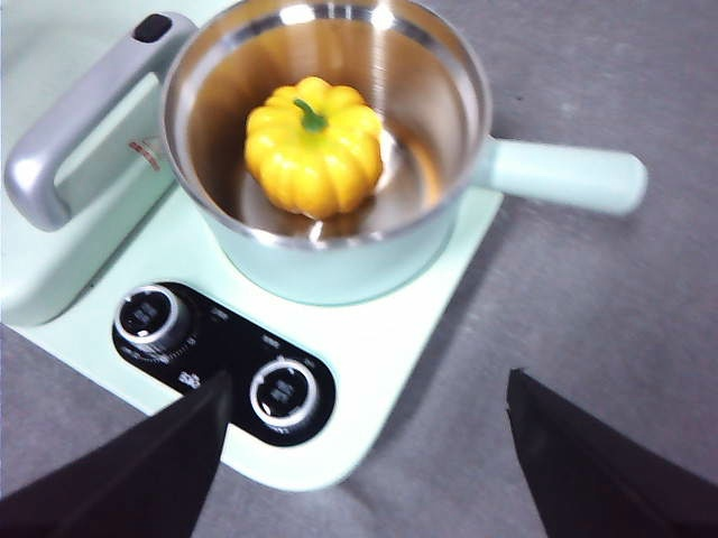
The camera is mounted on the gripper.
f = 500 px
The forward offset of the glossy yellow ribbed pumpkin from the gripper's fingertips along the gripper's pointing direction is 17.4 centimetres.
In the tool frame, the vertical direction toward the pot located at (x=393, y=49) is up.
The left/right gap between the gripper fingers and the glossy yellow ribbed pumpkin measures 3.1 centimetres left.
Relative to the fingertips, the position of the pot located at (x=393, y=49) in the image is higher.
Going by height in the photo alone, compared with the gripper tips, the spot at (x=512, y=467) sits lower.
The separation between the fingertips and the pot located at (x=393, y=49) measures 21.7 centimetres.
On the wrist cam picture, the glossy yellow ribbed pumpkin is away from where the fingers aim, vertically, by 3.0 centimetres up.
